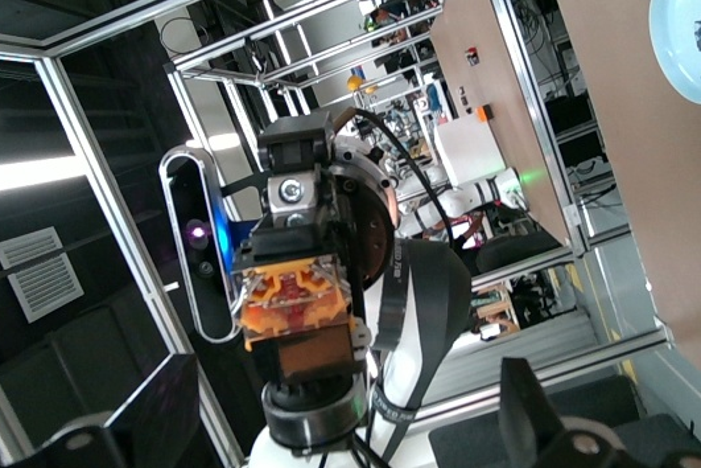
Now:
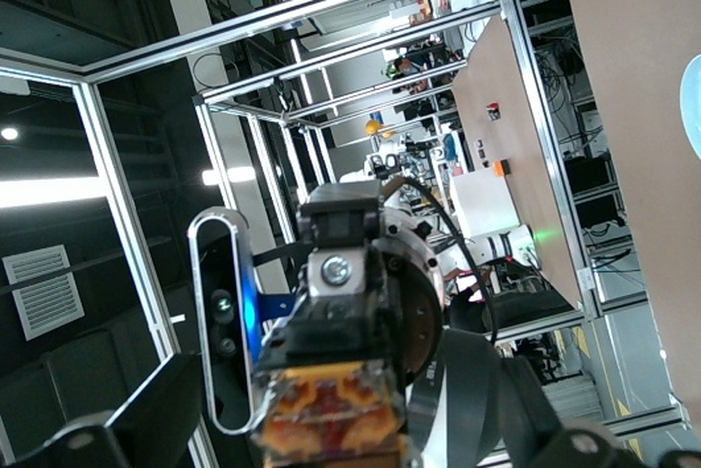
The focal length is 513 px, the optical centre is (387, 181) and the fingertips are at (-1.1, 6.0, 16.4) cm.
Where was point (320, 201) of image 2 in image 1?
[273, 134]
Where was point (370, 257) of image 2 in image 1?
[322, 178]
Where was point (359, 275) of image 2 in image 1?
[311, 193]
